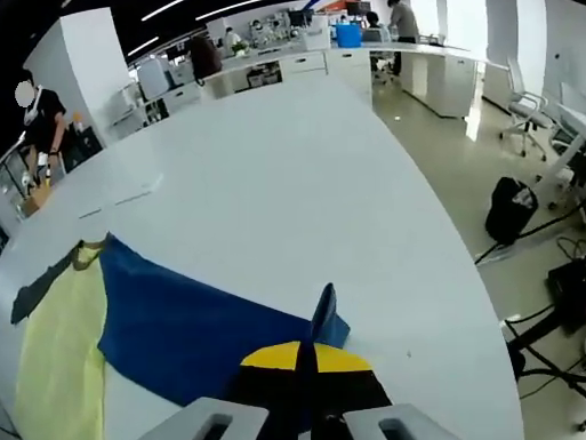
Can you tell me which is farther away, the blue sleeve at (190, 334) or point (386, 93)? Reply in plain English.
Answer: Looks like point (386, 93).
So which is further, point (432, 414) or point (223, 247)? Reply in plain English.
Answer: Point (223, 247), by depth.
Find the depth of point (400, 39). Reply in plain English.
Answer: Around 288.1 centimetres.
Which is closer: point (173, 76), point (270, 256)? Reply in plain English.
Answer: It looks like point (270, 256) is nearer.
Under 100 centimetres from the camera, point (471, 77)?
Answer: no
